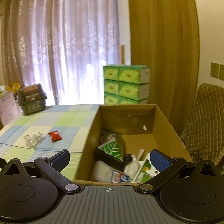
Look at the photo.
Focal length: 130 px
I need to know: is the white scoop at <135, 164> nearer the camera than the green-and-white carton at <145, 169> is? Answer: No.
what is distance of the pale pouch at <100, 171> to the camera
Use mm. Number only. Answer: 281
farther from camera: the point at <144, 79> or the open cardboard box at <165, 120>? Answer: point at <144, 79>
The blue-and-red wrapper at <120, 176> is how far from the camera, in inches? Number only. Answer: 10.3
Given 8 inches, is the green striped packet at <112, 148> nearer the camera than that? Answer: No.
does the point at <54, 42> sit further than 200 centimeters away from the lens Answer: No.
